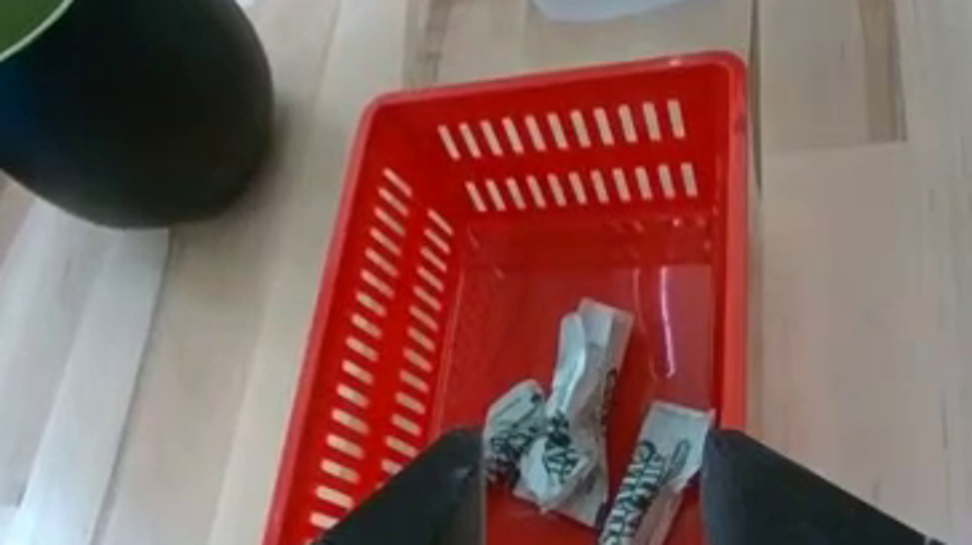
> Which half of a mirrored copy of this photo contains the cup, right or left?
right
> If the image were spun a whole turn in its own plane, would the cup lie to the left or right of the packet at pixel (679,426)?
left
> Nudging the packet at pixel (679,426) so it sits nearer the image's vertical centre line means moving it which way, right or left?
left
